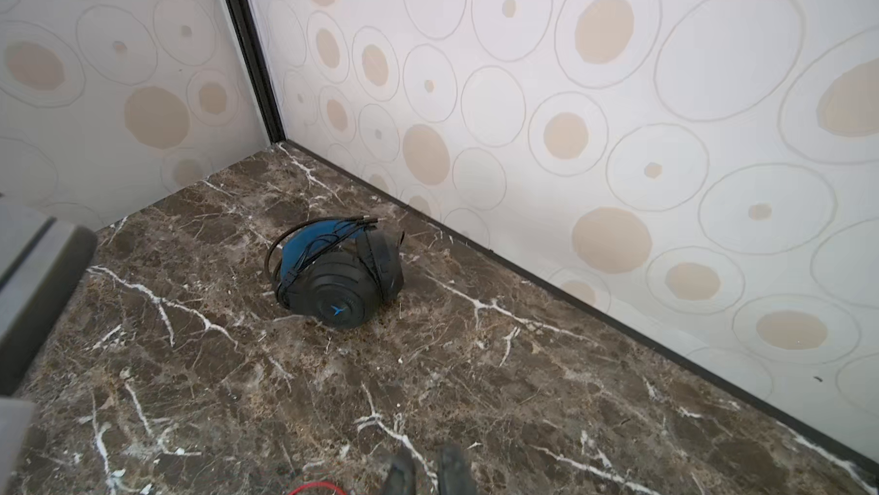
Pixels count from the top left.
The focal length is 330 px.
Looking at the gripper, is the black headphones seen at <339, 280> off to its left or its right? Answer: My answer: left.
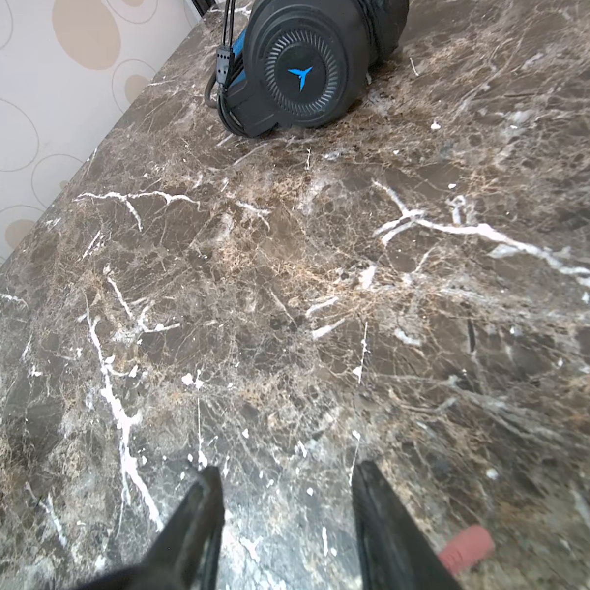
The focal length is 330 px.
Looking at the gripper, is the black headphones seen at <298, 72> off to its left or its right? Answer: My answer: right.
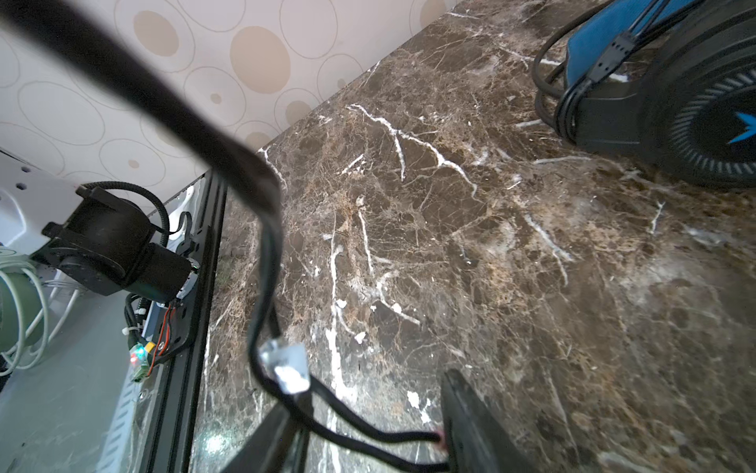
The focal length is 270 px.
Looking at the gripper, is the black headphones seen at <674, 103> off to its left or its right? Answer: My answer: right.
